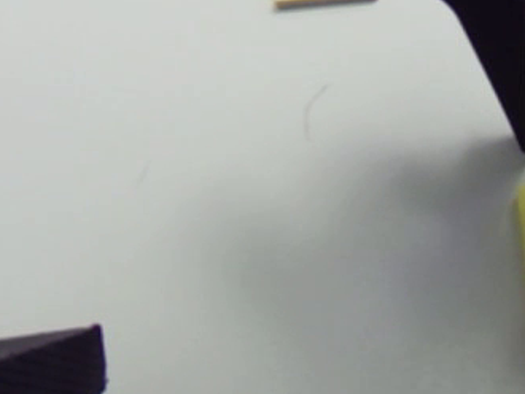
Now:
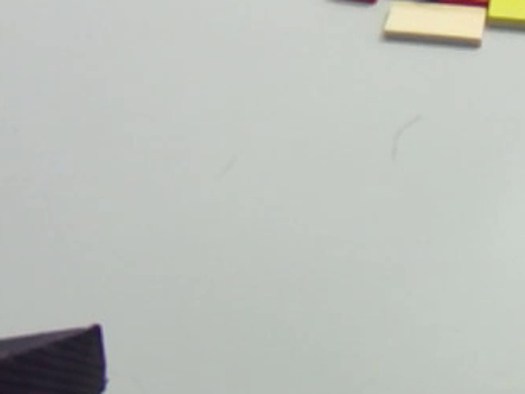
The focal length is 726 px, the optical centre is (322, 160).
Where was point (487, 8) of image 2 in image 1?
out of view
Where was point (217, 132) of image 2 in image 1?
[125, 141]
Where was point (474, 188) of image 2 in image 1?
[396, 151]
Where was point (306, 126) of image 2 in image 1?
[213, 117]
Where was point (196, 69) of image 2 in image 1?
[94, 77]
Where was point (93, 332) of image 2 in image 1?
on the gripper
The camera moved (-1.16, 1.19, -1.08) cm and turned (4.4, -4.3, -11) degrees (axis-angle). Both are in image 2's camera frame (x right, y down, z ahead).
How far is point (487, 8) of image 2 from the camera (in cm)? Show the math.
Match in image 1: out of view, so can't triangulate
Depth ≈ 28.9 cm
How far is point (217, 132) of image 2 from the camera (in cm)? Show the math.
Match in image 1: (125, 141)
Lens distortion: too large to triangulate
Depth ≈ 27.6 cm
